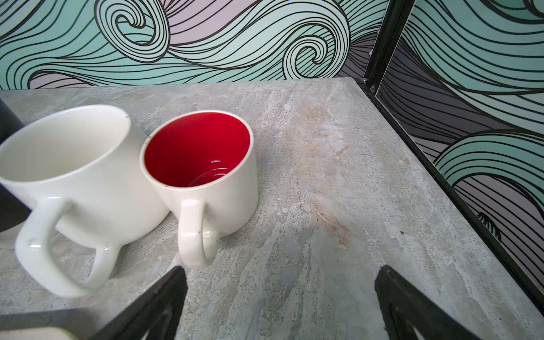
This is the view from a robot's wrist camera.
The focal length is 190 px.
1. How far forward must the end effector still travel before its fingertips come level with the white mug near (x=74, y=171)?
4.6 cm
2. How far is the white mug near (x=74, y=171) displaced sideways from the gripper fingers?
13.2 cm to the left
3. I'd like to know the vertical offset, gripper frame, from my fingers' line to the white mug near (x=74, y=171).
3.1 cm up
